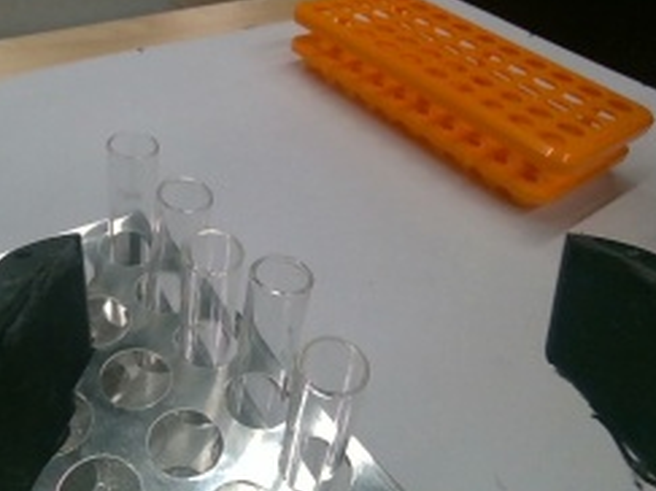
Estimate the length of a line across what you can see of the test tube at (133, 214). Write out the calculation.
Actual span: about 4.1 cm
Edges: (133, 133), (133, 263)
Span in pixels = 263 - 133 = 130 px
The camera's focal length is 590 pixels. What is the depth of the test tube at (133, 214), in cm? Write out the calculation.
Depth = focal length * actual span / span in pixels = 590 * 4.1 / 130 = 18.6 cm
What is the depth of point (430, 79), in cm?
38.2
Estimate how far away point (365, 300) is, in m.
0.292
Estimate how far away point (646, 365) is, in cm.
7.9
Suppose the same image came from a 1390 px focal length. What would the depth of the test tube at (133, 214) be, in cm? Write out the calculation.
Depth = focal length * actual span / span in pixels = 1390 * 4.1 / 130 = 43.8 cm
